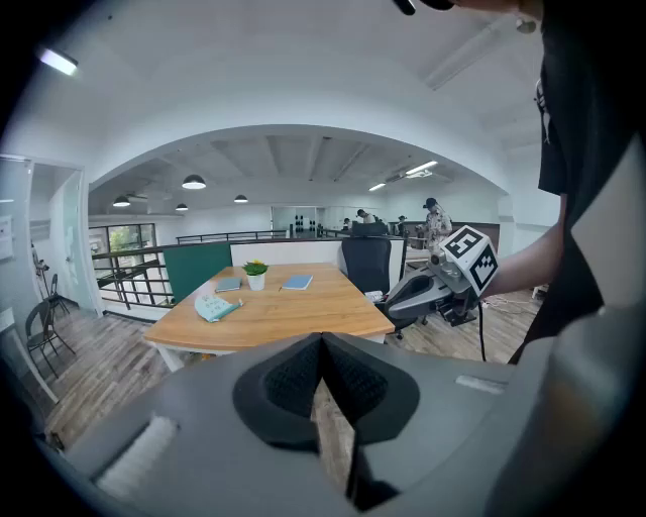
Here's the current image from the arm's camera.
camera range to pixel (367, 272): 4.6 feet
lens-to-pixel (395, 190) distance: 16.5 feet
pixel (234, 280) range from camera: 3.1 feet
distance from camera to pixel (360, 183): 16.9 feet
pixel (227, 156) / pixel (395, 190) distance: 18.1 feet
